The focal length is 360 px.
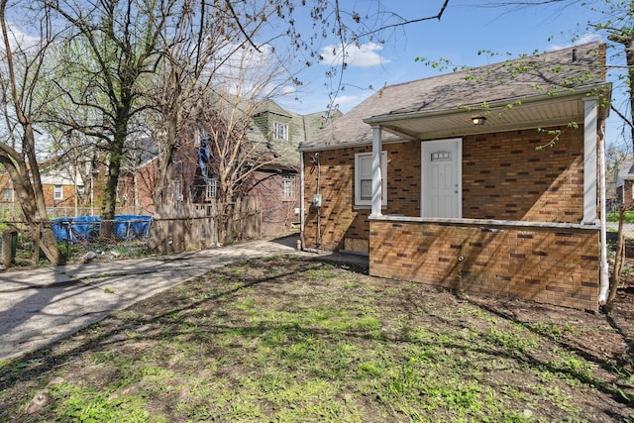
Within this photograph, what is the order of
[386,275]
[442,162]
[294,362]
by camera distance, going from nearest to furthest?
[294,362] < [386,275] < [442,162]

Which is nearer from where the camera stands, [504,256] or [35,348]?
[35,348]

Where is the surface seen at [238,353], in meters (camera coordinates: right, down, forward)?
(-0.78, 1.39, 3.50)

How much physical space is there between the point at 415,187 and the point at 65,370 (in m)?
7.58

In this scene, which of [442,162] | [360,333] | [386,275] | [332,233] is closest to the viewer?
[360,333]

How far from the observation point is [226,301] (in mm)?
5262

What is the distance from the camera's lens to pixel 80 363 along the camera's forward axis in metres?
3.31

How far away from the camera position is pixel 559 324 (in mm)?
4352

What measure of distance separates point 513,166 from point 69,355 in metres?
8.11

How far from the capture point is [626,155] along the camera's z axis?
22.0 ft

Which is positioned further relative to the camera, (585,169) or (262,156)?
(262,156)

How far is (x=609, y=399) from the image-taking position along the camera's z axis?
9.00ft

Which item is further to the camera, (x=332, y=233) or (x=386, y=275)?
(x=332, y=233)

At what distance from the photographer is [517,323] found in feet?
14.4

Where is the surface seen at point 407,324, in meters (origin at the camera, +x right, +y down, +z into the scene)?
(1.11, 1.38, 4.34)

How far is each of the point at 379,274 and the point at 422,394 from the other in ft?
13.5

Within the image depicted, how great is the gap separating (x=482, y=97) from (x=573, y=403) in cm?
515

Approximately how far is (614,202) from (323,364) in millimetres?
31316

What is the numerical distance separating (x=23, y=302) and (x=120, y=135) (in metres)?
8.35

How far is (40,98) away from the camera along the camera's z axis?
16.0 metres

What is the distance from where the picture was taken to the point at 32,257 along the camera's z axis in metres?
7.97

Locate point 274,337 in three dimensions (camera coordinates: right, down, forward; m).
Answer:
(-0.46, 1.37, 3.89)

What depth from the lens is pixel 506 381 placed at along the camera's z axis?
2.98 m
